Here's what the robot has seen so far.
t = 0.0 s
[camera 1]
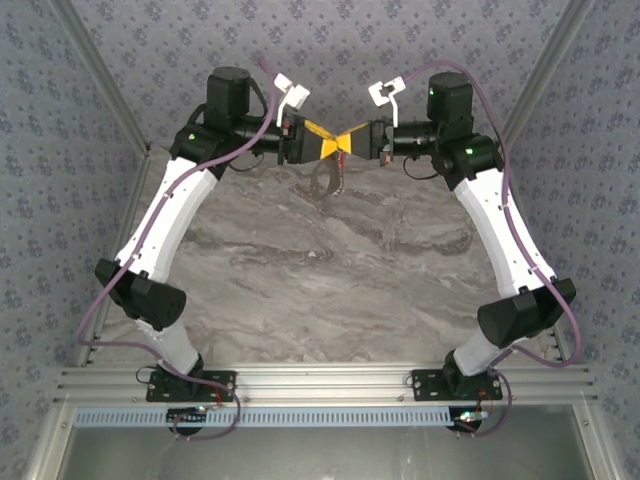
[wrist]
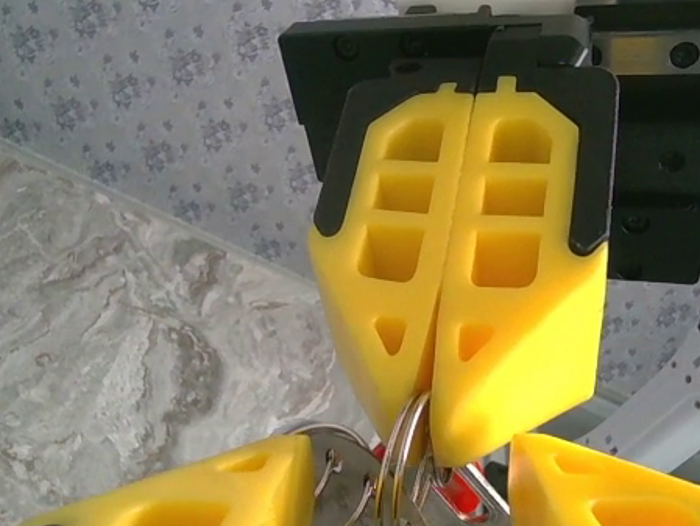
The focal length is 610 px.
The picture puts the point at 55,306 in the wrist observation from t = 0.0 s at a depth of 61.0 cm.
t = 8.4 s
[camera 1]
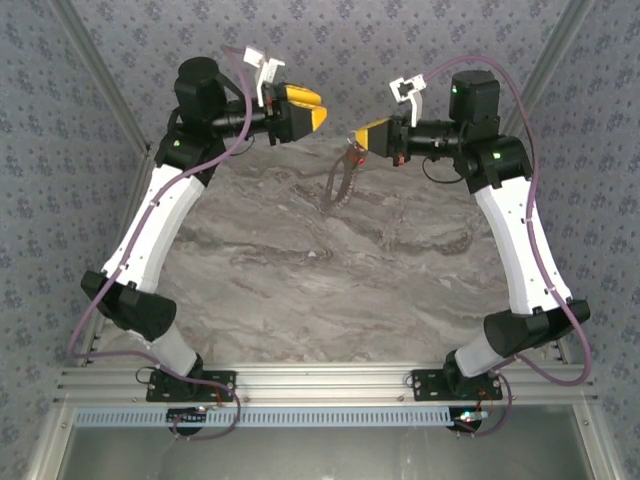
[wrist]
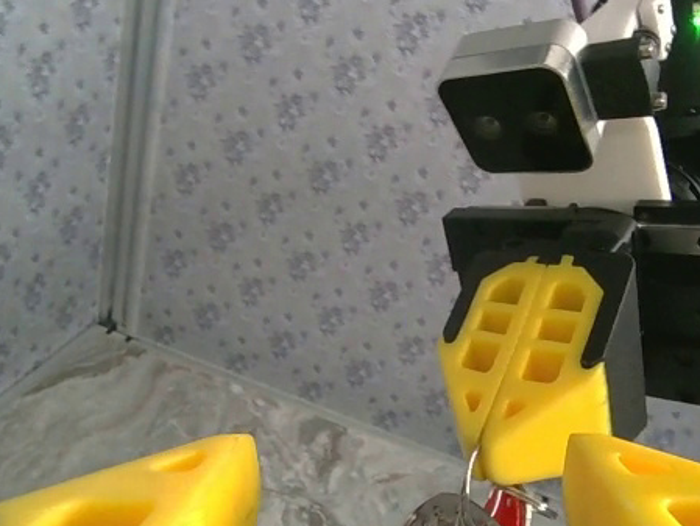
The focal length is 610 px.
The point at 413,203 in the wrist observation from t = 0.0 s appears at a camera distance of 11.0 cm.
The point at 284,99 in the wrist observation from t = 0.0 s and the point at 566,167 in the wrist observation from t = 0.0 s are 64.5 cm apart.
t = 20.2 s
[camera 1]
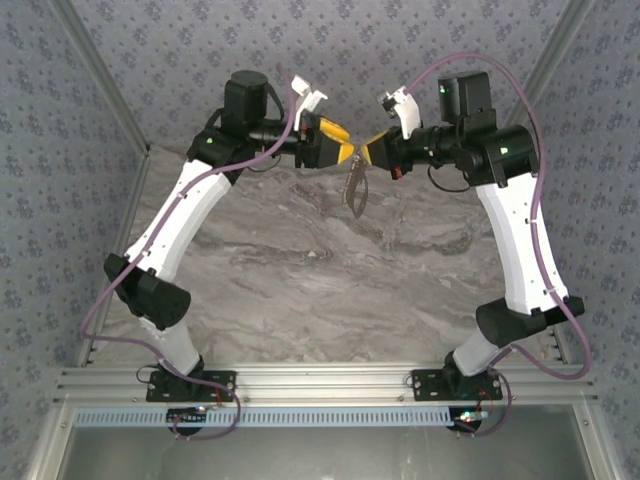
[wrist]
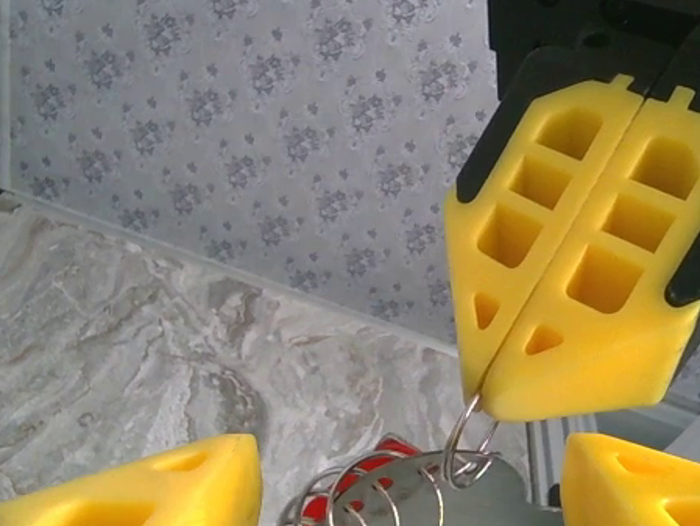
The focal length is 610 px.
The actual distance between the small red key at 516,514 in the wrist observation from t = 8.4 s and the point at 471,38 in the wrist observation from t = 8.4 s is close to 14.1 cm.
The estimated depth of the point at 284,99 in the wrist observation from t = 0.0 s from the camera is 71.1 cm.
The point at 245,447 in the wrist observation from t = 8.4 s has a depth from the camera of 9.1 cm.
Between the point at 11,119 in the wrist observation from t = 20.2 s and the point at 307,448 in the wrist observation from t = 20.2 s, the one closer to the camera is the point at 307,448 in the wrist observation from t = 20.2 s.
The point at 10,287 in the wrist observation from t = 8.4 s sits 70.2 cm from the camera.
